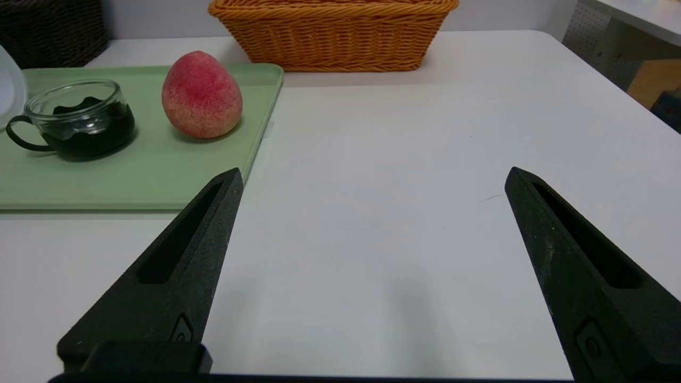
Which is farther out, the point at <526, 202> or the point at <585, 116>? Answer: point at <585, 116>
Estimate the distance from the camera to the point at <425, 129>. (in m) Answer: 0.347
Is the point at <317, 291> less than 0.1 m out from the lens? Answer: nope
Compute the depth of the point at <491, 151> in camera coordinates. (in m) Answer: 0.315
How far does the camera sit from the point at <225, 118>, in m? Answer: 0.322
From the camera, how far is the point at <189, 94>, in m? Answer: 0.299
